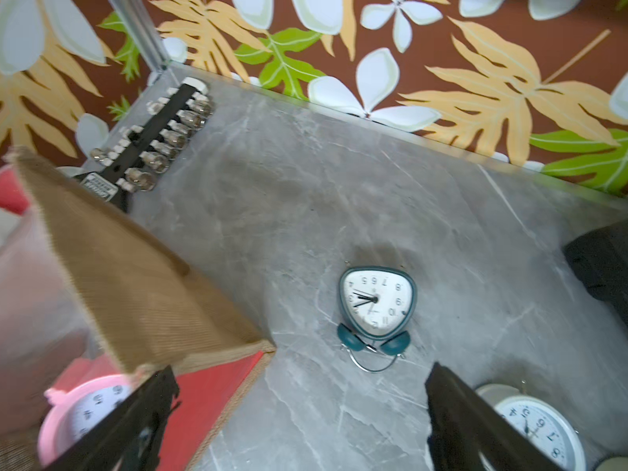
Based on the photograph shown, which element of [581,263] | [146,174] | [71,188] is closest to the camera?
[71,188]

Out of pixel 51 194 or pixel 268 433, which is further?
pixel 268 433

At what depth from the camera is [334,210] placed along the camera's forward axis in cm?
40.5

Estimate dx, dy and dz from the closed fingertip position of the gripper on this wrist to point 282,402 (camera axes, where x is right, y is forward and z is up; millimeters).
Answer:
(-32, 222, -137)

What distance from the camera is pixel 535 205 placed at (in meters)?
0.398

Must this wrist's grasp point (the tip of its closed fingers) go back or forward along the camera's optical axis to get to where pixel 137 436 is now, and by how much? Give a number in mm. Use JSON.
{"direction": "back", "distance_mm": 17}

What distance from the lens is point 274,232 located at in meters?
0.395

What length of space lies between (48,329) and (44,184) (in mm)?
152

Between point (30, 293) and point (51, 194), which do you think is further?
point (30, 293)

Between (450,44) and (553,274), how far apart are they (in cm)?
30.3

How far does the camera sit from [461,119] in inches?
16.57

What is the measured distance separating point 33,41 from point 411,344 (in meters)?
0.688

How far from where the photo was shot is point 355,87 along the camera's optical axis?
0.448 m

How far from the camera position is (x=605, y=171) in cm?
39.8

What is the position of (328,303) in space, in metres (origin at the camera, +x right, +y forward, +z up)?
(0.018, 0.357, -0.085)

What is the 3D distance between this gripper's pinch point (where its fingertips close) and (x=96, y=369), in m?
0.210

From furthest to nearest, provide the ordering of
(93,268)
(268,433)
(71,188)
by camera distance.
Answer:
(268,433) → (71,188) → (93,268)

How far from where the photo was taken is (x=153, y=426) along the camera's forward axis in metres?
0.085

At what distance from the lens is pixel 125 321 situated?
13.7cm

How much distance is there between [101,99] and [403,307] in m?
0.647

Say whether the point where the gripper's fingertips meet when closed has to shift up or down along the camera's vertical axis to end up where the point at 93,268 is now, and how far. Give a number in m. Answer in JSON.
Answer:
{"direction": "up", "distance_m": 0.032}

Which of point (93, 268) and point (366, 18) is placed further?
point (366, 18)

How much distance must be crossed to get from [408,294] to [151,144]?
0.462 m

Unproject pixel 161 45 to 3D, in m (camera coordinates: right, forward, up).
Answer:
(-0.328, 0.539, 0.380)

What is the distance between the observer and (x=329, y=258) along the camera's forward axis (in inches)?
14.93

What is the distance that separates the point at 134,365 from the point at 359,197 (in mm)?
349

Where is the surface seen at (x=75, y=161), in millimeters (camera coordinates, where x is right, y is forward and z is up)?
(-474, 488, 137)
